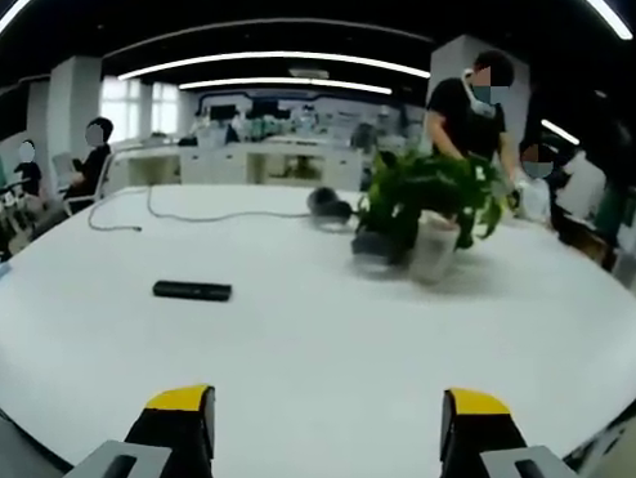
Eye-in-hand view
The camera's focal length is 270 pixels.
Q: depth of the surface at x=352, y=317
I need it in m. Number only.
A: 0.42
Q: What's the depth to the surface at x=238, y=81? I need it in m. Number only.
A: 4.01
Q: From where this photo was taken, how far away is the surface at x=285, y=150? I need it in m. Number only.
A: 2.67
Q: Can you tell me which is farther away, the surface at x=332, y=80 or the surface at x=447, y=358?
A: surface at x=332, y=80
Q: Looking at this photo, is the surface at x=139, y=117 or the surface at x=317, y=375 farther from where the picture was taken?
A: surface at x=139, y=117
